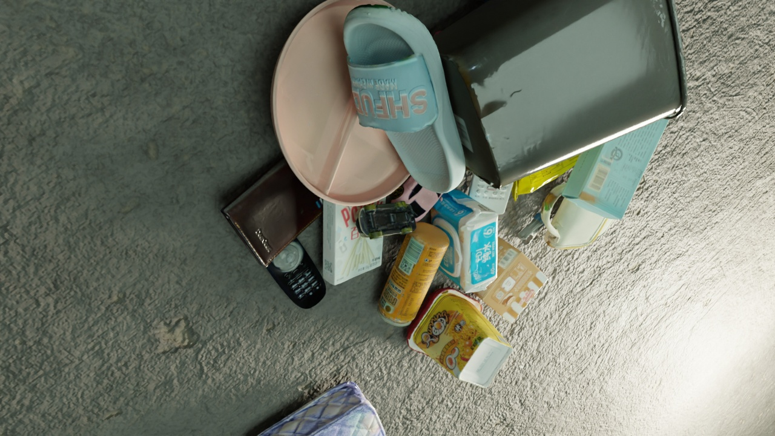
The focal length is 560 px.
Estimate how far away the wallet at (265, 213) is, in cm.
64.6
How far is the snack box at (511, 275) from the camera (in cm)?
86.7
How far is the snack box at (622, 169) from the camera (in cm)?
76.2
